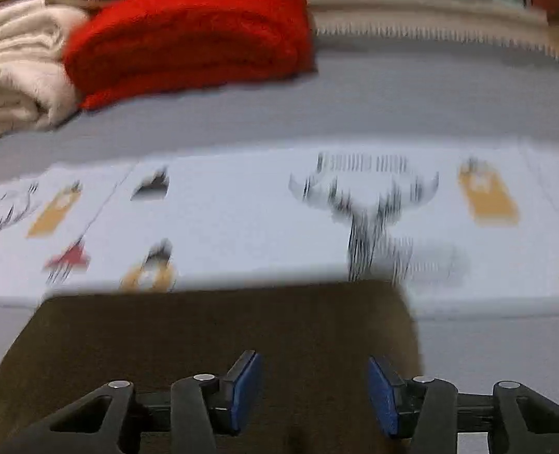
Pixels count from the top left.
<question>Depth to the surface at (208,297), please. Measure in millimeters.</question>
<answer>274 mm.</answer>
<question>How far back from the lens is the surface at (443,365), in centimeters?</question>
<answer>27.1 cm.</answer>
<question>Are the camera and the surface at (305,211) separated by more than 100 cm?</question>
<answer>No.</answer>
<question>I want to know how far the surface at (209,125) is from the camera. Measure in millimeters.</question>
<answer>696 mm.</answer>
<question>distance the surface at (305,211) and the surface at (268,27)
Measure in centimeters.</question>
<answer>49.4 cm.</answer>
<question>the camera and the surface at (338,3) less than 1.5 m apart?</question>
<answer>Yes.</answer>
